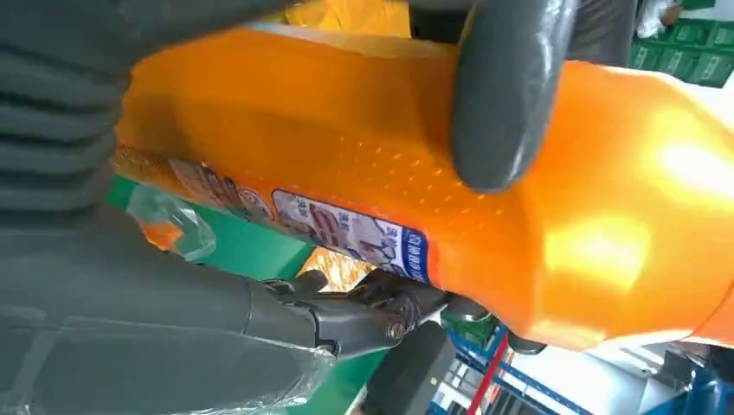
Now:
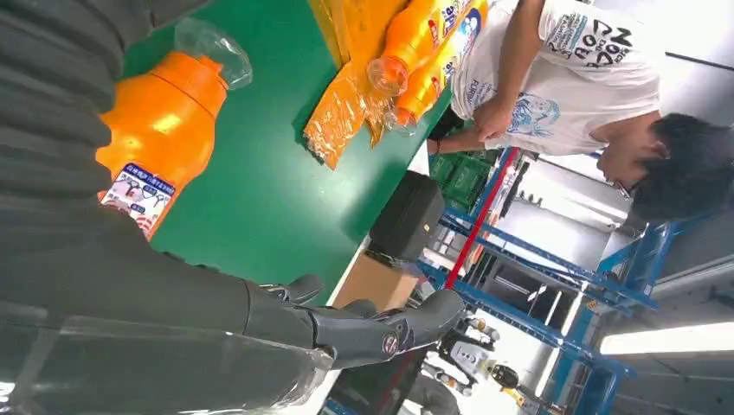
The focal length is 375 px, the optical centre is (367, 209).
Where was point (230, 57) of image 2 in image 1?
[188, 222]
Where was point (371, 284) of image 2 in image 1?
out of view
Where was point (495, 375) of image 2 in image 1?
out of view
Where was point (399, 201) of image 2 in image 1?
[403, 348]
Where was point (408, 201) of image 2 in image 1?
[414, 349]
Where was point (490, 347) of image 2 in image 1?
out of view
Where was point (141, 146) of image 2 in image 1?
hidden
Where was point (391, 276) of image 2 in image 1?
out of view
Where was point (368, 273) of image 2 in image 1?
out of view
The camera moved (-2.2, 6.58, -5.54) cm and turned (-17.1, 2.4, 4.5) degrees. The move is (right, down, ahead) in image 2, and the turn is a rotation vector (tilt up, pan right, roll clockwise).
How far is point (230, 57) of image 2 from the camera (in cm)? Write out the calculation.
Match in image 1: (188, 222)
Lens distortion: small
Corrected for the turn = (188, 222) rotated by (17.1, -2.4, -4.5) degrees = (160, 123)
Parallax in x = 160 - 230 = -70 px
Pixels from centre = 160 - 367 = -207 px
Depth = (focal length * move right - pixels from centre * move ahead) / parallax = (375 * (-2.2) - (-207) * (-5.54)) / (-70) = (-825 - 1146.78) / (-70) = -1971.78 / (-70) = 28.2 cm
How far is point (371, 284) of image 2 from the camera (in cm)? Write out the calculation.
Match in image 1: out of view, so can't triangulate
Depth: about 90.3 cm
